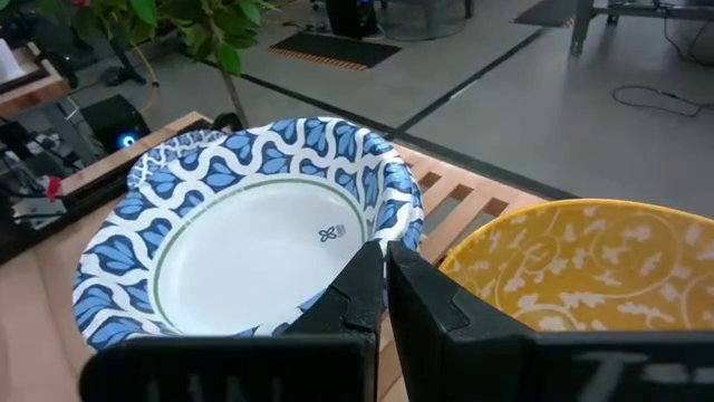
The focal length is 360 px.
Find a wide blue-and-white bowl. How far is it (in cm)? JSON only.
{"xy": [239, 225], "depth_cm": 24.5}
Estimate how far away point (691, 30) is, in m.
2.417
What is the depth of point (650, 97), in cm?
202.0
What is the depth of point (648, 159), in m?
1.679
